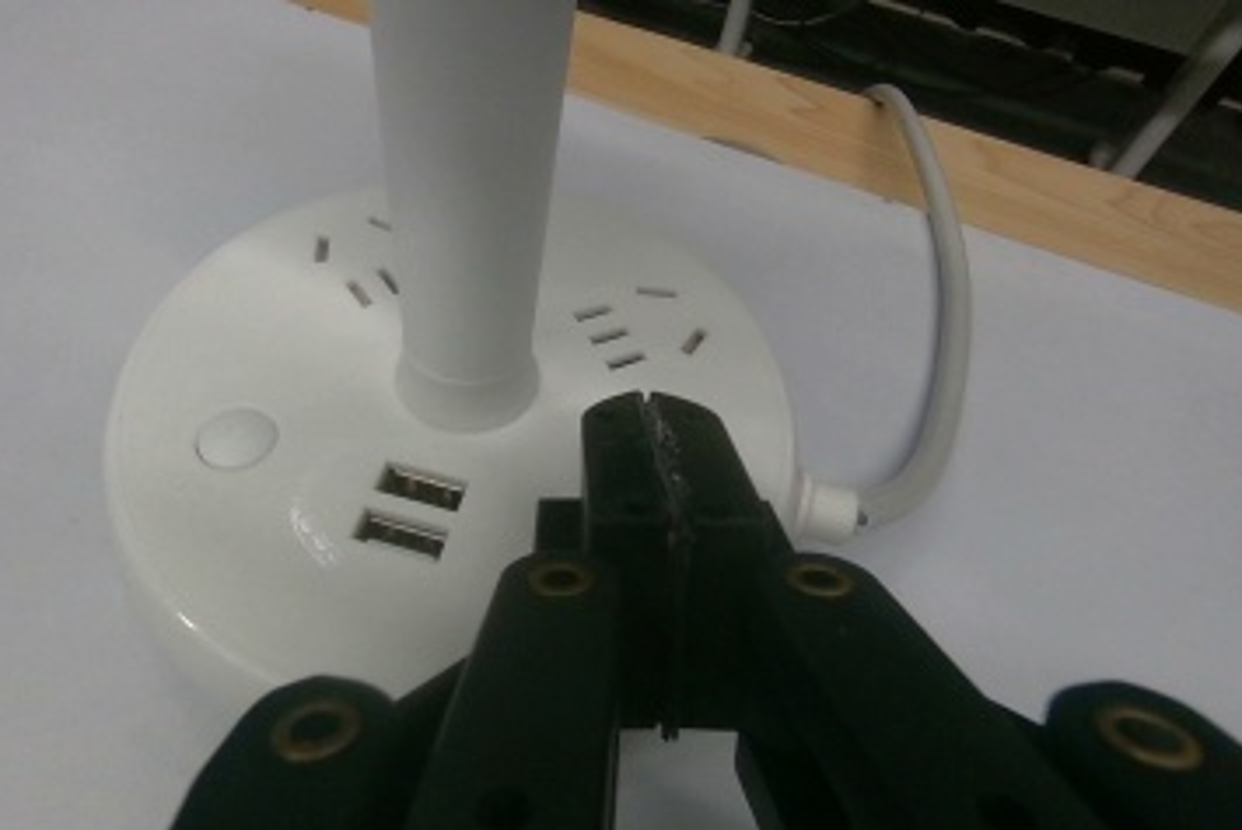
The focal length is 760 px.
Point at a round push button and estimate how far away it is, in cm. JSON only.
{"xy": [236, 439], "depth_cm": 11.9}
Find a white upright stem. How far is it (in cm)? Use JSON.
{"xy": [467, 211], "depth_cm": 9.5}
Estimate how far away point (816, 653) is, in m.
0.063
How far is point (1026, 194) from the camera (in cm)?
27.9
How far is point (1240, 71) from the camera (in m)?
1.665
